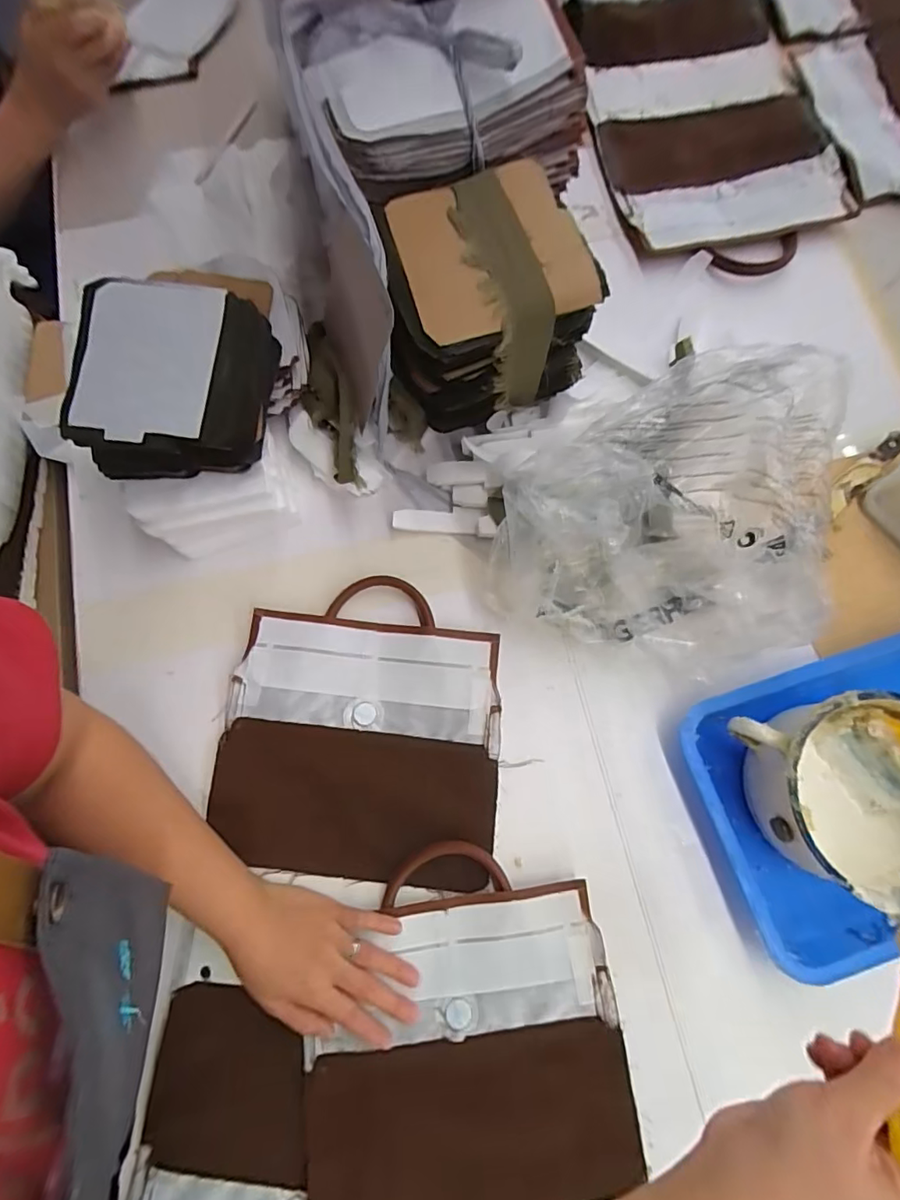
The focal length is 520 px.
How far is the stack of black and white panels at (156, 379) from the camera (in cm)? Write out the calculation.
Edges: (69, 375), (278, 373)
True size ≈ 17.8 cm
Apparent size = √((278 - 69)² + (375 - 373)²) = 209 px
Distance from the camera = focal length · true size / apparent size = 520 · 17.8 / 209 = 44.3 cm
